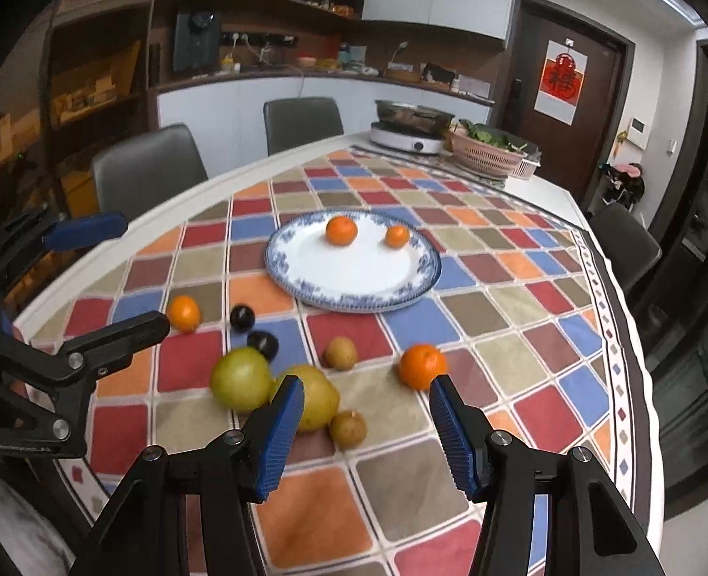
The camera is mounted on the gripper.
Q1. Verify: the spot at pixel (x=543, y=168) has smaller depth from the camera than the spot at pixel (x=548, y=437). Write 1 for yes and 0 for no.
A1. 0

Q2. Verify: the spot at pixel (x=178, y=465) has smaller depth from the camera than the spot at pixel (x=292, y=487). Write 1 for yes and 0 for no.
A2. 1

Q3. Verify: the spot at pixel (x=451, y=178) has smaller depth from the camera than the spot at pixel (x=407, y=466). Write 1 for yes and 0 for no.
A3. 0

